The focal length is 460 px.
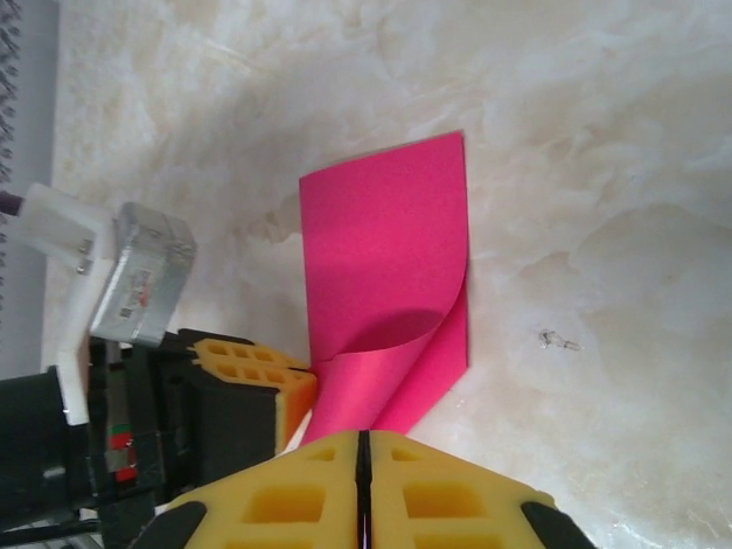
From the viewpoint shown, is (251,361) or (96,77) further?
(96,77)

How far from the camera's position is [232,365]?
0.684 ft

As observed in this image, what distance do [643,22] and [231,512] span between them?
0.179 m

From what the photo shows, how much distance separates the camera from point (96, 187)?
493 millimetres

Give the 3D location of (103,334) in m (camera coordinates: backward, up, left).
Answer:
(-0.152, -0.020, 0.088)

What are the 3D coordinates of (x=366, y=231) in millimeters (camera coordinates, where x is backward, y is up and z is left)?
(-224, 21, 0)

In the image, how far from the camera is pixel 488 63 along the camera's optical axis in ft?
0.608

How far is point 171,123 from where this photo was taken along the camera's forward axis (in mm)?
378

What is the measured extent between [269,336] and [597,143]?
7.70 inches

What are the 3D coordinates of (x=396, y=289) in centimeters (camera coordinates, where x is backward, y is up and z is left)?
(-20.9, -0.7, -1.4)

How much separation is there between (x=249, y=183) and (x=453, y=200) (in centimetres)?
15.4

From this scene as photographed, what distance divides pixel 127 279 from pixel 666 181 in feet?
0.571

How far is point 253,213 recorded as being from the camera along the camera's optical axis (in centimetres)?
29.0

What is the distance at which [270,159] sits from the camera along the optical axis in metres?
0.281

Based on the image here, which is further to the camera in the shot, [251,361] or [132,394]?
[251,361]

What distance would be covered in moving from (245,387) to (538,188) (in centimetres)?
14.2

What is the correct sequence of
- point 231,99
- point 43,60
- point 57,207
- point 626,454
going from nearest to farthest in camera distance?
1. point 626,454
2. point 57,207
3. point 231,99
4. point 43,60

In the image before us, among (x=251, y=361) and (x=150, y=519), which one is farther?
(x=251, y=361)

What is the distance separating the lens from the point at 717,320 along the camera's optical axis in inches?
5.15

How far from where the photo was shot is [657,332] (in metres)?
0.140

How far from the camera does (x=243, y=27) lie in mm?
311

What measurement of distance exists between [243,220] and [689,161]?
23.7 cm

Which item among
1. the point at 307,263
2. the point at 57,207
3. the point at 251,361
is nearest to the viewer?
the point at 57,207
